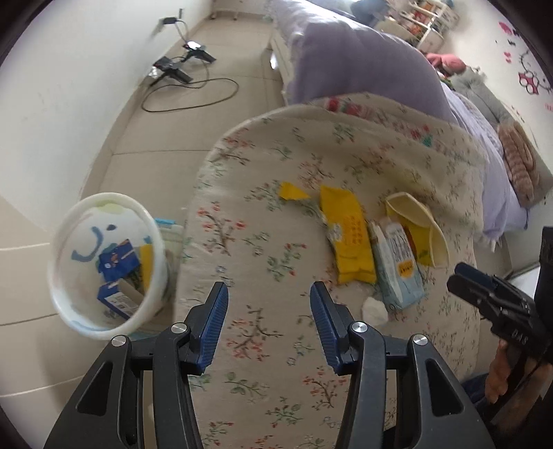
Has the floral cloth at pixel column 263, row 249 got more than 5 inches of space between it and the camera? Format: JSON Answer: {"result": true}
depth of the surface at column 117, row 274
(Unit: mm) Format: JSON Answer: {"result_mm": 257}
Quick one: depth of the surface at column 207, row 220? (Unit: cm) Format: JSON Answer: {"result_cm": 22.4}
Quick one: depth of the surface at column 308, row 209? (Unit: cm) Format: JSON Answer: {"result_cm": 26.0}
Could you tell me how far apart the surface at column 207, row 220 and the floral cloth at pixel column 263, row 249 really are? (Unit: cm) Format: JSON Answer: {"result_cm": 6.8}
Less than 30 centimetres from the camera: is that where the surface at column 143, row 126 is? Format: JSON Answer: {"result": false}
